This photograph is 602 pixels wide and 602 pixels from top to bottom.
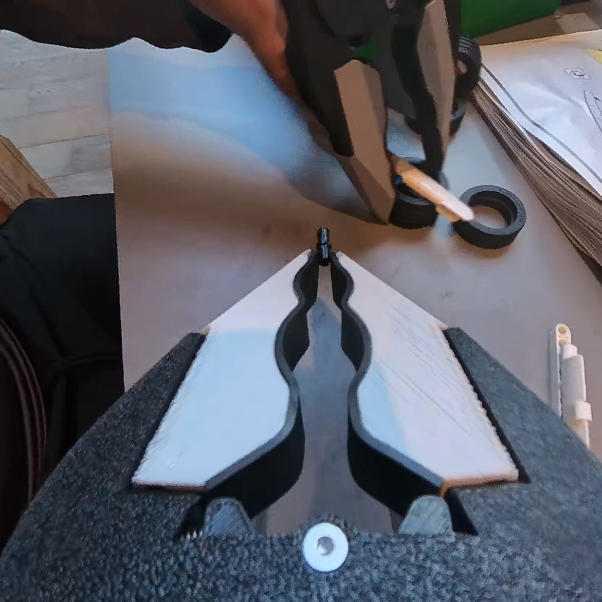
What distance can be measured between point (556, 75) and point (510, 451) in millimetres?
335

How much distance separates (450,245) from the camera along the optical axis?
242 millimetres

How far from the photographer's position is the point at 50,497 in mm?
65

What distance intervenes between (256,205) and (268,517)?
0.182 meters

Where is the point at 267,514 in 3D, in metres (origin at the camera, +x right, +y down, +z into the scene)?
(-0.014, 0.095, 0.178)

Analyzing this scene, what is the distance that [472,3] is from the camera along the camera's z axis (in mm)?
315

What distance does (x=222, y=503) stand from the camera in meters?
0.061

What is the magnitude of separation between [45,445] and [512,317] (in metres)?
0.303

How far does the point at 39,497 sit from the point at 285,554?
4.1 cm

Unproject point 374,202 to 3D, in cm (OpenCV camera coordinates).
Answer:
(4.5, -5.8, 22.8)

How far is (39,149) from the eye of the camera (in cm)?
131.4

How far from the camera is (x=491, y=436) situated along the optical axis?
6.9cm

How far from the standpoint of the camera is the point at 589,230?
0.729ft

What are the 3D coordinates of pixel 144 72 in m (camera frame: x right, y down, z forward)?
(-0.129, -0.192, 0.337)

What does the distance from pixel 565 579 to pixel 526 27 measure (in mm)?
460

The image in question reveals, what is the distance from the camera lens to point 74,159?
1285 mm

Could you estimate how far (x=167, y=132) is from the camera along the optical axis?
11.84 inches
